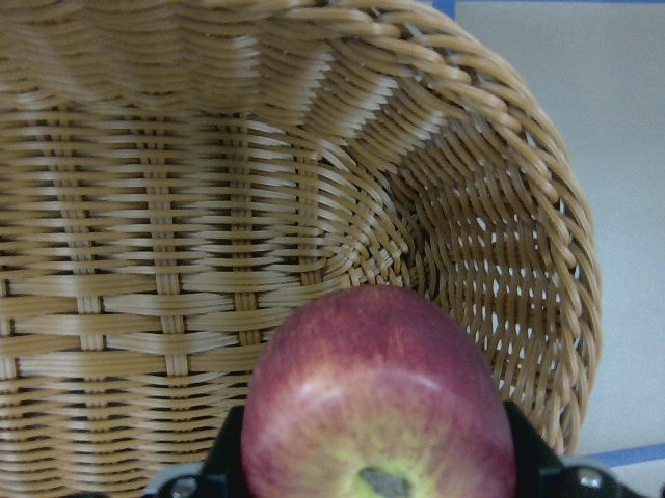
to point at the wicker basket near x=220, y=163 how must the gripper move in left right and up down
(A) right by 58 millimeters, up by 89 millimeters (B) left by 58 millimeters, up by 89 millimeters (C) left by 58 millimeters, down by 89 millimeters (D) right by 58 millimeters, down by 89 millimeters
B
Based on the hand-eye camera, up or down to aim at the apple?
(A) down (B) up
B
How far from the camera would you say the wicker basket is?
(A) 282 millimeters (B) 195 millimeters
B
